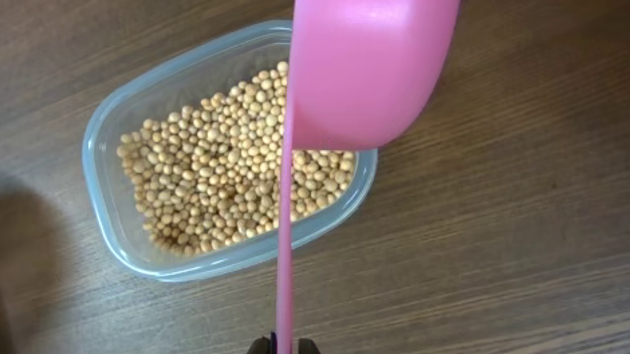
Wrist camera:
1. what depth is the spot at (481, 278) at
Measure in centimetres.
27.2 centimeters.
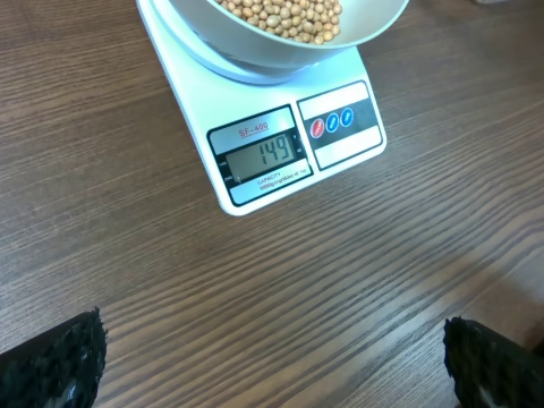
2. what depth is the spot at (82, 167) at
Measure in centimetres.
23.8 centimeters.
